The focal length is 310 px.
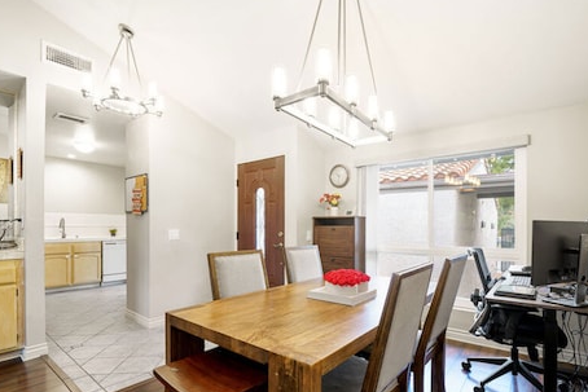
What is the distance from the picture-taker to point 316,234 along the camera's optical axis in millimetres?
3859

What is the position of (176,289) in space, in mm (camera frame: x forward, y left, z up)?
(3891, 1446, -1190)

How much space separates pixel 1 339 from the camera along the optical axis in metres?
2.68

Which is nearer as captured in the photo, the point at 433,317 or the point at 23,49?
the point at 433,317

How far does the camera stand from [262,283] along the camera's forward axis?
230cm

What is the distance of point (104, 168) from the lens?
21.1 feet

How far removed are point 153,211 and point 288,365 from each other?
3178 millimetres

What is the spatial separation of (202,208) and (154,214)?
648mm

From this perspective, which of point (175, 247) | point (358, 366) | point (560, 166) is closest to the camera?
point (358, 366)

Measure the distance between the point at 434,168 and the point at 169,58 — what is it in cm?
317

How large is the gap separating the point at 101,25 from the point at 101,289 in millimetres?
4343

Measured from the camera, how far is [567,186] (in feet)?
8.41

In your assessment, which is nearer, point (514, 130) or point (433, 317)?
point (433, 317)

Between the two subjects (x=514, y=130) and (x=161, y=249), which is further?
(x=161, y=249)

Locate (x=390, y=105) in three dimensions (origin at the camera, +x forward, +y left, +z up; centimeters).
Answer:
(320, -102, 92)

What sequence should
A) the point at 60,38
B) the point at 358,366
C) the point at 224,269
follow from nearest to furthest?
1. the point at 358,366
2. the point at 224,269
3. the point at 60,38

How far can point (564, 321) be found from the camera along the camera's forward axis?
96.0 inches

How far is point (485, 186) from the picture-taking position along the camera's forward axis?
125 inches

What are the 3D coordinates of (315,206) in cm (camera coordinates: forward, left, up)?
(413, -31, -16)

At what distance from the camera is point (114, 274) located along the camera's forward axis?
5921 millimetres

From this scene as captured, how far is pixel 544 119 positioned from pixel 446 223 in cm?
134

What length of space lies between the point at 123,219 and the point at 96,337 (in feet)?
12.3

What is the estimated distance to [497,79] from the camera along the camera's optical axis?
2.57 m
